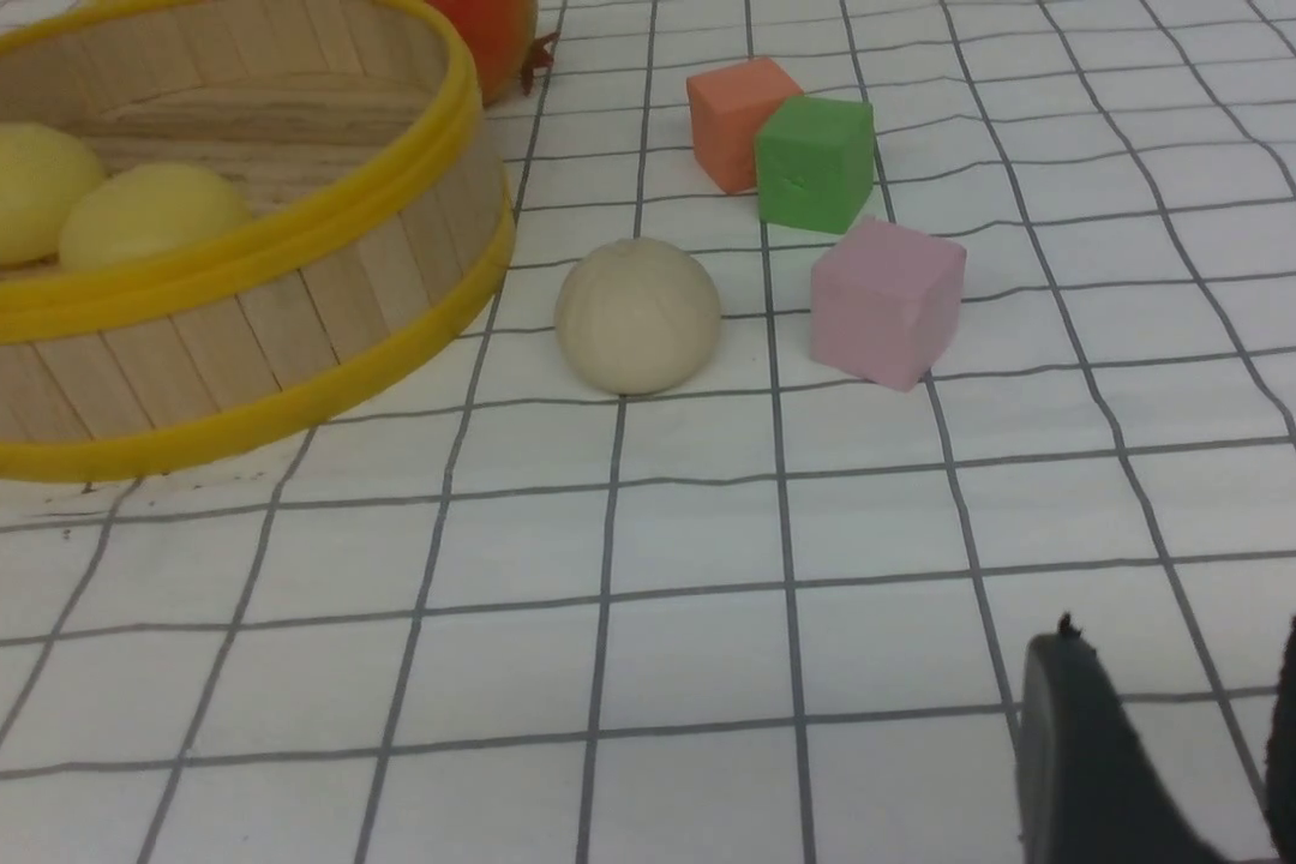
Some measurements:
how wide the beige bun at x=637, y=316 is, in metres?
=> 0.051 m
Any idea how far the green cube at x=816, y=162 is from the orange cube at x=737, y=121, in metres?
=> 0.041 m
The green cube at x=816, y=162 or the pink cube at x=887, y=304: which one is nearer the camera?
=> the pink cube
Any idea how far the pink cube at x=887, y=304 is from the beige bun at x=637, y=316, in metres?
=> 0.073 m
Say the depth of the beige bun at x=637, y=316. [metres]
=> 0.321 m
Tell me how far into the scene the orange cube at x=737, y=121 sits, measured from the camera. [metres]
=> 0.395 m
